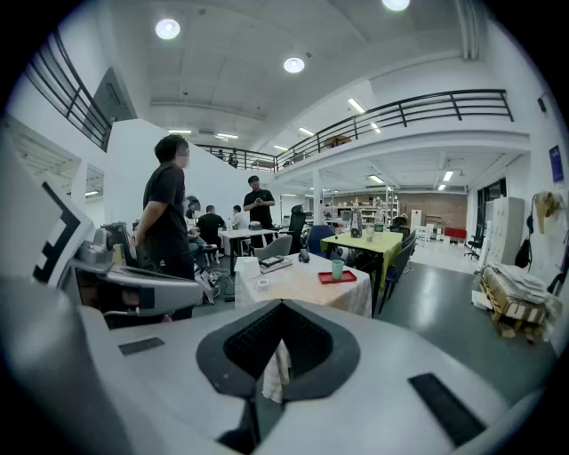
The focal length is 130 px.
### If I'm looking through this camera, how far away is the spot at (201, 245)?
Depth: 74.1in.

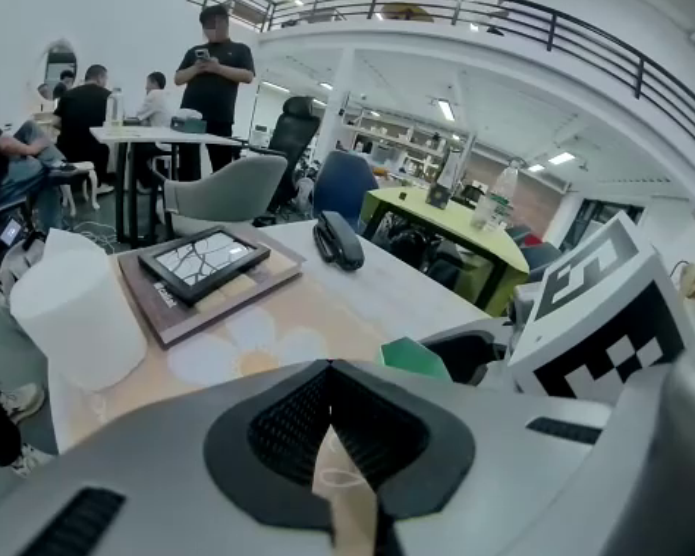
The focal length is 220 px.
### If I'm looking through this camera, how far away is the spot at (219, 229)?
Depth: 12.5in.

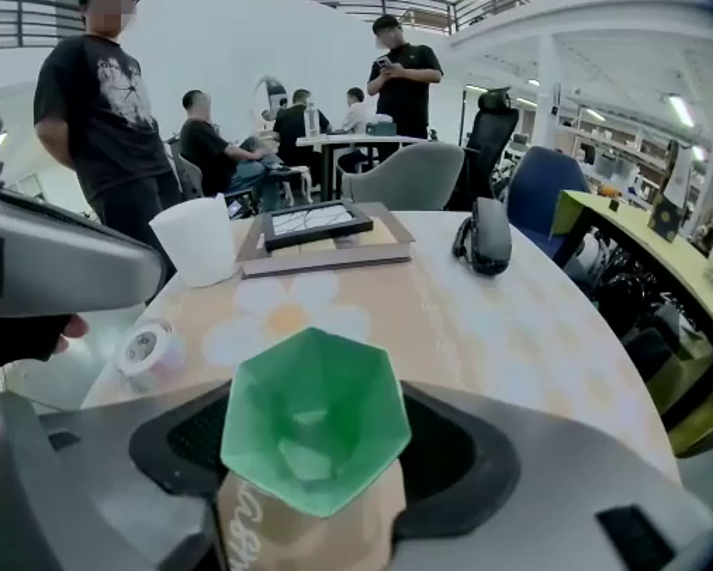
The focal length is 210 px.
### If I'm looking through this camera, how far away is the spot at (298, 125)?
Depth: 65.3in.

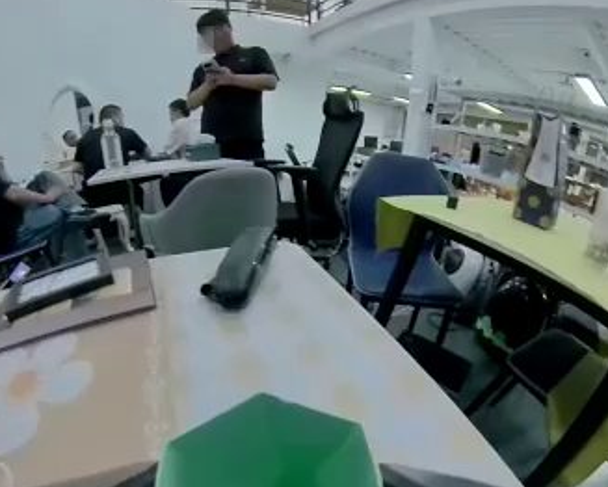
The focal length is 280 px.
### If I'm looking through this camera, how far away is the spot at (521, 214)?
Depth: 25.6in.

